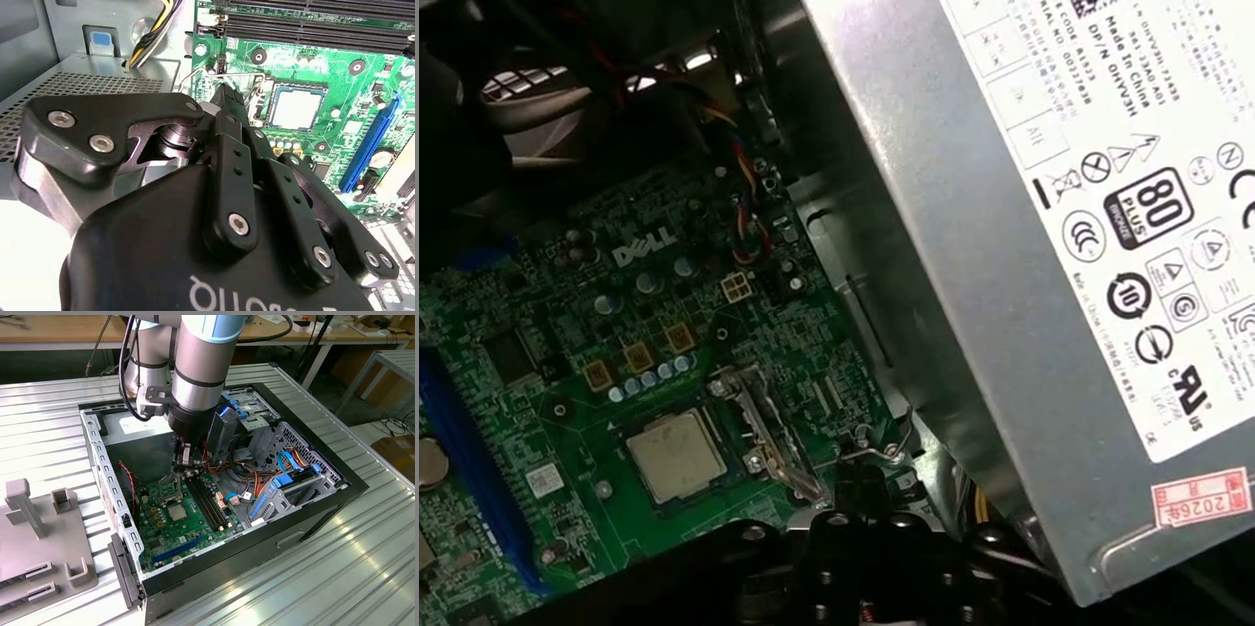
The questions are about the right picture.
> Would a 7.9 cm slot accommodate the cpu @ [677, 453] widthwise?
Yes.
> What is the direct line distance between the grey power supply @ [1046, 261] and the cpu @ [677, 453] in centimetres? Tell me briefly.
Roughly 17.8 cm in a straight line.
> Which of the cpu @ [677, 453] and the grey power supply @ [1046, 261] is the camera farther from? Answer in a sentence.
I think the cpu.
